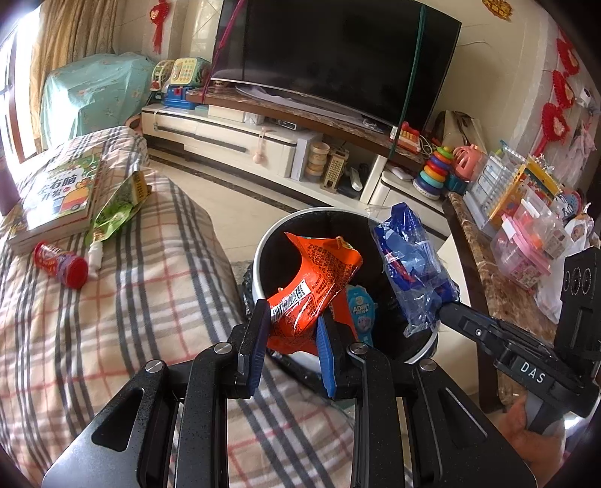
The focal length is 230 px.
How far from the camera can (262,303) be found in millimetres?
113

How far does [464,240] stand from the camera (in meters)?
0.481

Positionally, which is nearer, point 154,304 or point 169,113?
point 154,304

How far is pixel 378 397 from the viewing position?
0.052 meters

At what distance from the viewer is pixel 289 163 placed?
3.427 feet

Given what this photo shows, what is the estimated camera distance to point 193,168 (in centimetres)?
122.3

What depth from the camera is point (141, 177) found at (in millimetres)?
246

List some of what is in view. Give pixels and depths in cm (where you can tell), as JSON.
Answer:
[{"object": "marble-topped cabinet", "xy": [492, 285]}, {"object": "black liner", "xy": [263, 259], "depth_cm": 21.5}, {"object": "blue wrapper", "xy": [413, 259], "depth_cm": 15.3}, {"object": "red tube", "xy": [60, 263]}, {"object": "TV stand", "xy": [263, 139], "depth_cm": 100.2}, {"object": "green snack bag", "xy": [118, 207], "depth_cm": 22.2}]

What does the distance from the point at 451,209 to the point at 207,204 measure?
3.333 ft

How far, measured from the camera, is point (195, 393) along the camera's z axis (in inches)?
2.18

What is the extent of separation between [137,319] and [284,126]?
1131mm

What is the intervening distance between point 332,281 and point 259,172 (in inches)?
43.62

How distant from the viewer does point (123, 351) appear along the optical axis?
0.449 feet

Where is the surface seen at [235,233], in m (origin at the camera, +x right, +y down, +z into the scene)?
(-0.225, -0.060, 0.961)

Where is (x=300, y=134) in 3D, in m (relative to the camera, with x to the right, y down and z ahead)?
(0.055, -0.546, 1.026)

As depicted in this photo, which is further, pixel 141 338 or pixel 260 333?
pixel 141 338

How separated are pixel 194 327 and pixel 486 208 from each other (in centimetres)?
70.9
